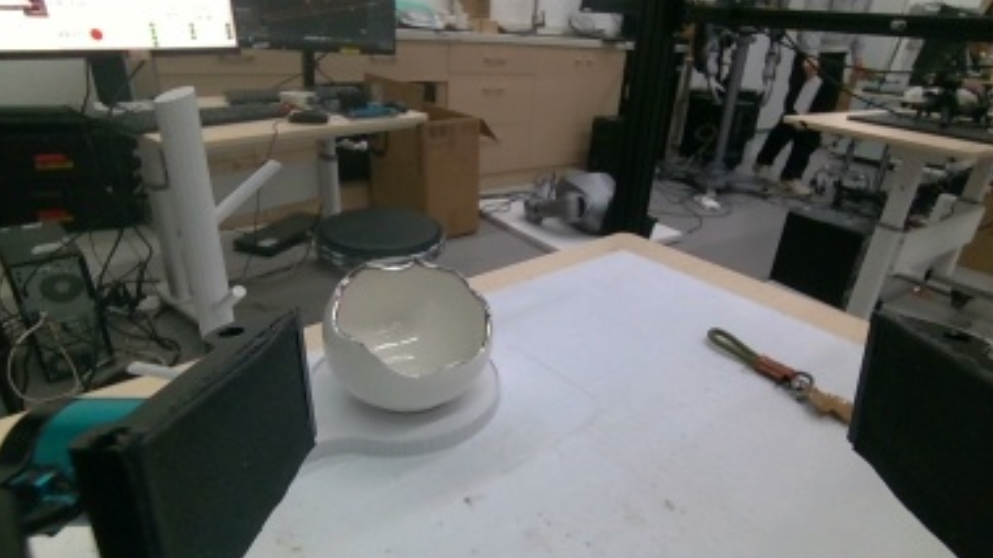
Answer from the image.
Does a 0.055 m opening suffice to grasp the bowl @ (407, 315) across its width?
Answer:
Nope
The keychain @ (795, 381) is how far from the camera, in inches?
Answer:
Approx. 21.7 in
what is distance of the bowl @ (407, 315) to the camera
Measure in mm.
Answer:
Approx. 505 mm
